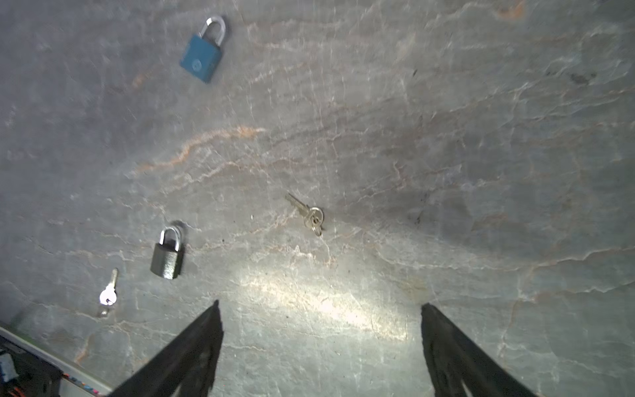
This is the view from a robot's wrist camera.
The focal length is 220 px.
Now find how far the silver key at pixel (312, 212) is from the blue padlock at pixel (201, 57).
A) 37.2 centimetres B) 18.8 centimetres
B) 18.8 centimetres
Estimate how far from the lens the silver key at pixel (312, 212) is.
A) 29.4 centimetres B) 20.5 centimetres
B) 20.5 centimetres
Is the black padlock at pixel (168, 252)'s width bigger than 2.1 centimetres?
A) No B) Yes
B) Yes
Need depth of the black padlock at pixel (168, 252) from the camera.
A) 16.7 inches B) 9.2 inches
B) 9.2 inches
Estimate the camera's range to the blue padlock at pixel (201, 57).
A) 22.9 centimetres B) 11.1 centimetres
A) 22.9 centimetres
